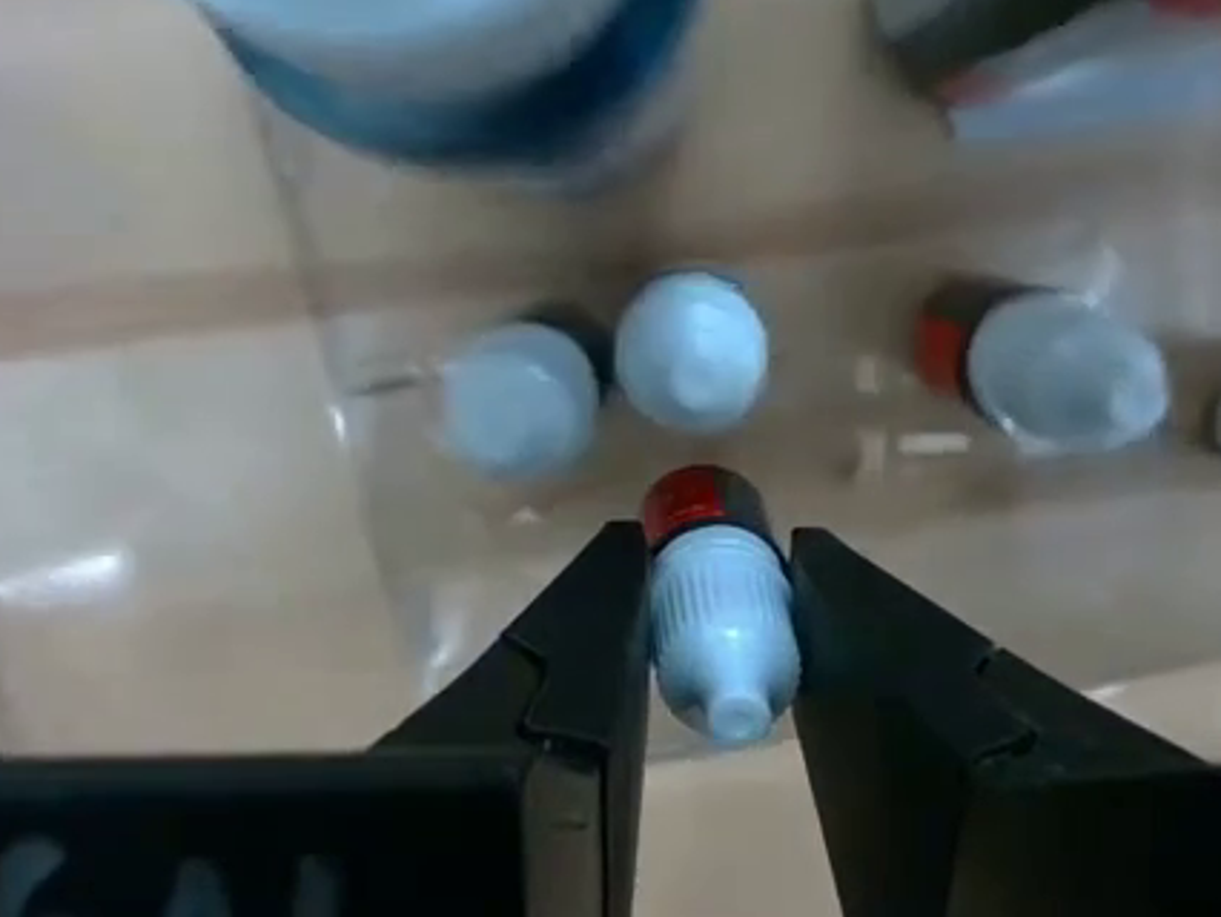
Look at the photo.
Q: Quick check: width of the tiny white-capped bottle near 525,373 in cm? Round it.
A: 2 cm
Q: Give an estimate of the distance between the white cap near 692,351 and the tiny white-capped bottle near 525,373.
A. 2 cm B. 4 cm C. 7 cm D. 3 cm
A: A.
